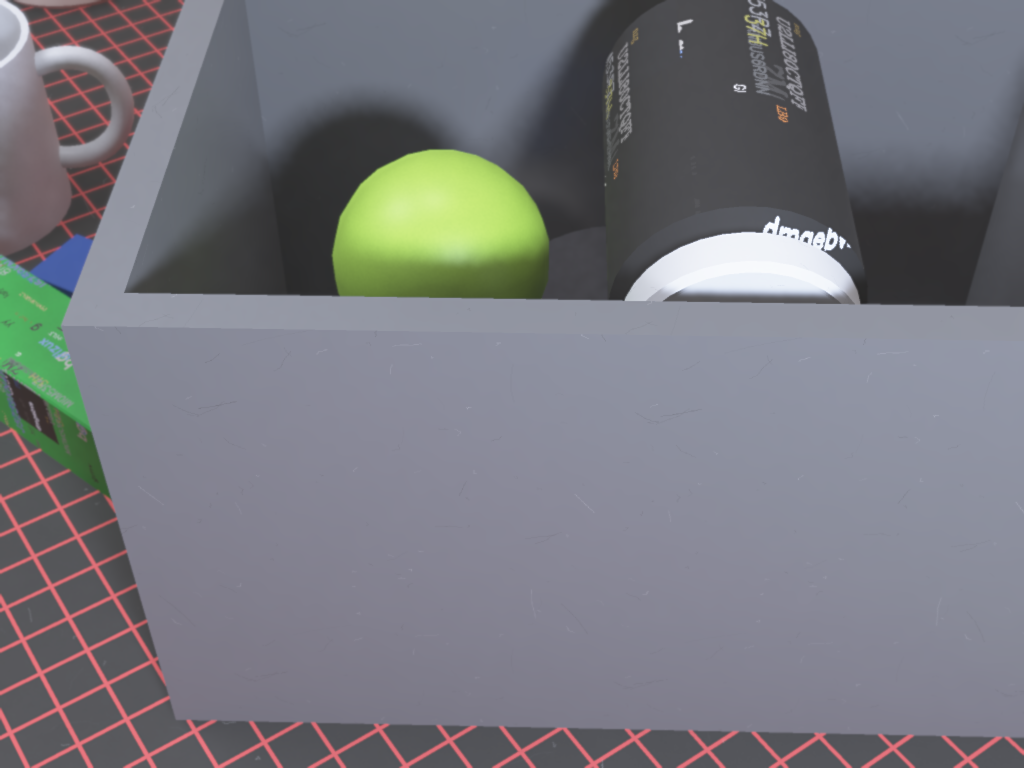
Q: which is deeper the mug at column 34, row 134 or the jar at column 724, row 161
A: The mug.
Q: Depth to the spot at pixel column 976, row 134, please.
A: 52.2 centimetres.
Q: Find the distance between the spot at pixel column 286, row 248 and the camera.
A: 56.7 centimetres.
